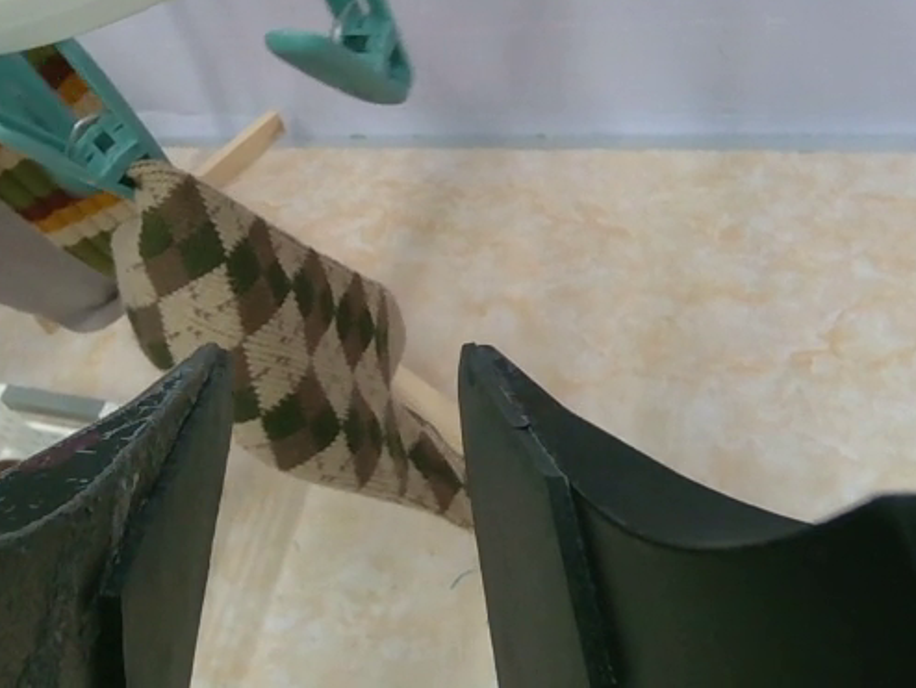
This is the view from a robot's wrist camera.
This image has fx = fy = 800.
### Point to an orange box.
I can't answer that: there isn't an orange box in the photo.

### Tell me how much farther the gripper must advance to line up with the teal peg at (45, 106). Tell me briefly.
7.6 centimetres ahead.

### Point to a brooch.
There isn't a brooch in this view.

